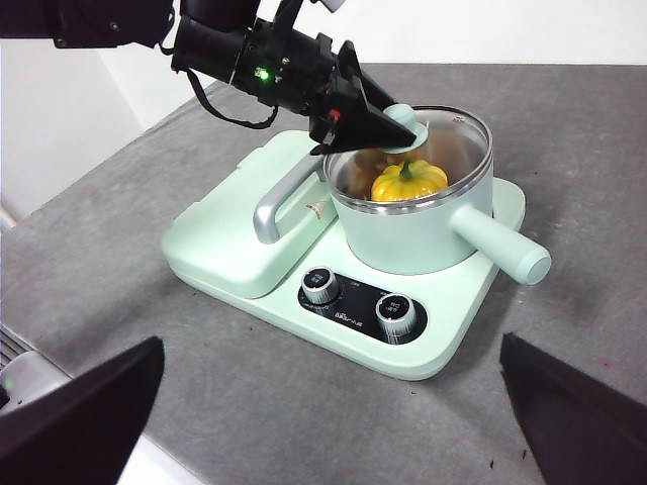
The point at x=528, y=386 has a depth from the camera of 0.106 m.
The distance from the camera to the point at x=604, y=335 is 0.400 m.
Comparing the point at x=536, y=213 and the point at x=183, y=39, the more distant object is the point at x=536, y=213.
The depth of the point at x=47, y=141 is 1.385 m.
